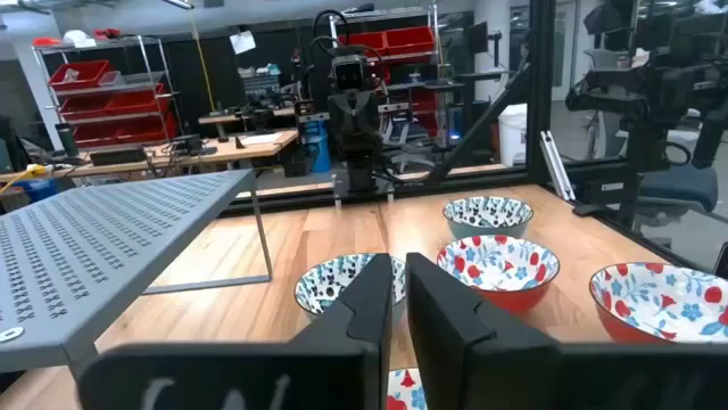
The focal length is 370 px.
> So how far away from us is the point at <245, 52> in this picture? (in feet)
15.4
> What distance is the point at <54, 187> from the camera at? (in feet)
7.4
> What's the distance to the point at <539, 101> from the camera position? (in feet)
2.3
